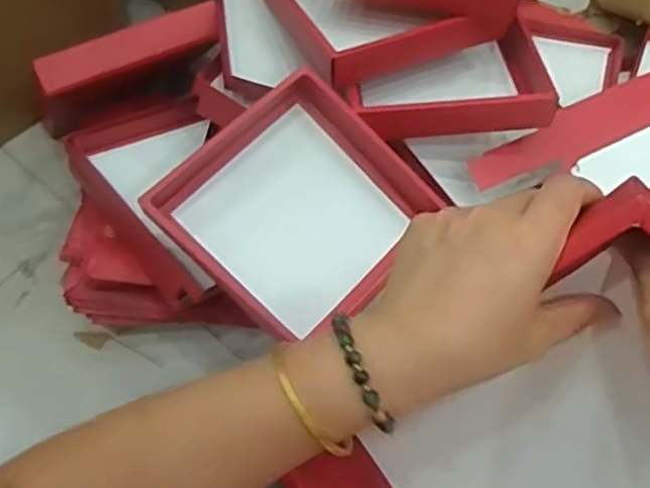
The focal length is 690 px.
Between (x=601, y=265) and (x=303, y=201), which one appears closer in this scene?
(x=601, y=265)

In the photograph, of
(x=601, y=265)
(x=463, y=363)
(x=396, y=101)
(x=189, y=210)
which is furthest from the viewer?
(x=396, y=101)

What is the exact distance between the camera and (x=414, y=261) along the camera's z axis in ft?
1.193

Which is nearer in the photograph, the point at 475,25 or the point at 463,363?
the point at 463,363

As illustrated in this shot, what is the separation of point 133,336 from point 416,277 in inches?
30.81

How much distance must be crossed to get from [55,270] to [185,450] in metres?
0.804

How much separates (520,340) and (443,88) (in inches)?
29.12

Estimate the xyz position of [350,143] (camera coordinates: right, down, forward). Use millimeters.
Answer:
(35, -138, 950)

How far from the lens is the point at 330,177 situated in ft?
3.160

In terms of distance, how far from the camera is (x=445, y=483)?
473mm

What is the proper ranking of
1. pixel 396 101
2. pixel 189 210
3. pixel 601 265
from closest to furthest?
1. pixel 601 265
2. pixel 189 210
3. pixel 396 101

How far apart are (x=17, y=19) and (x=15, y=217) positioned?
1.067 feet

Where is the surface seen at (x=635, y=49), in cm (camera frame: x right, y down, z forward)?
(56.7, -35.6, 126.1)

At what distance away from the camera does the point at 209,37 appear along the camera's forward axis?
1038 mm

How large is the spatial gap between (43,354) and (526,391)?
0.815 meters

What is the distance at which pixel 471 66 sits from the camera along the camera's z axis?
106.1cm

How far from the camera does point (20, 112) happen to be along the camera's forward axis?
45.55 inches

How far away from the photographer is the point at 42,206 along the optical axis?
117.1cm

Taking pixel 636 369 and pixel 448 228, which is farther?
pixel 636 369

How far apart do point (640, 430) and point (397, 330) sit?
0.196m

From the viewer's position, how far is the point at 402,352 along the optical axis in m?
0.339

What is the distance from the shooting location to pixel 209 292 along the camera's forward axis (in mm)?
893

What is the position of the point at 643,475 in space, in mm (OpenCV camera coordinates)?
(200, 145, 433)
